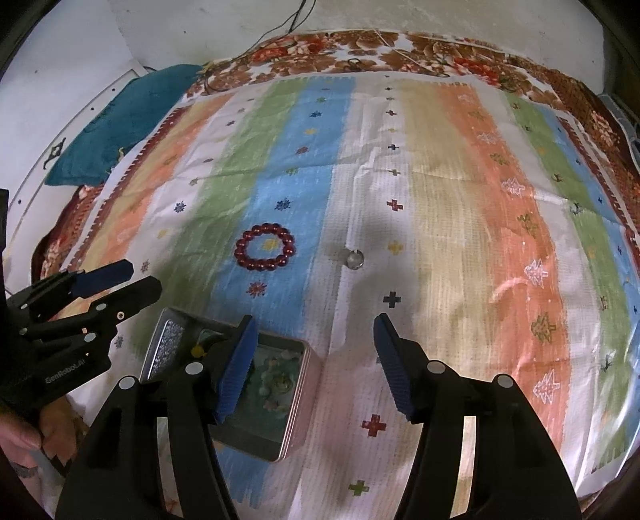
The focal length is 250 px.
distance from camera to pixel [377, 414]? roughly 17.1 cm
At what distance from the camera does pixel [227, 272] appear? roughly 27.6 cm
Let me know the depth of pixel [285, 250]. roughly 27.5 cm
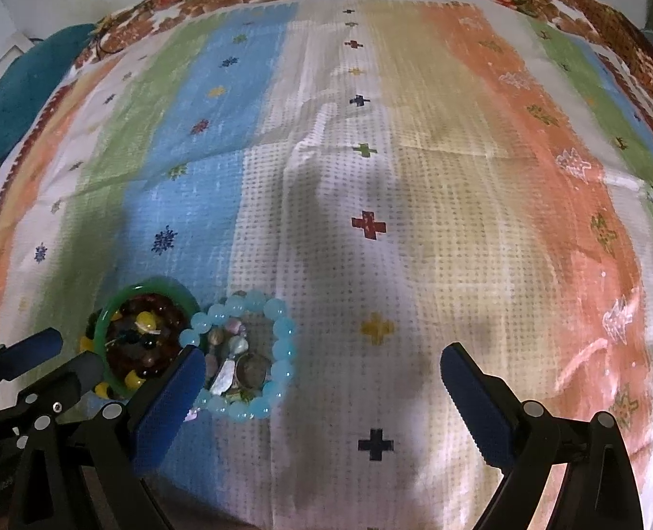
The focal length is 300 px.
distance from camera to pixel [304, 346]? roughly 14.5 cm
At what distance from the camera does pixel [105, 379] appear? roughly 13.0 cm
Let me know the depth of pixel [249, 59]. roughly 26.2 cm
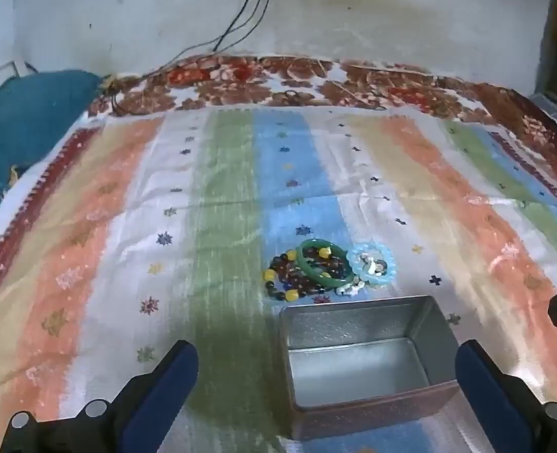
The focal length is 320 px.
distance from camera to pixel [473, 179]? roughly 57.7 cm
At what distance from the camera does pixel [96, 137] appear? roughly 66.2 cm
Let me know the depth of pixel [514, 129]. roughly 84.8 cm
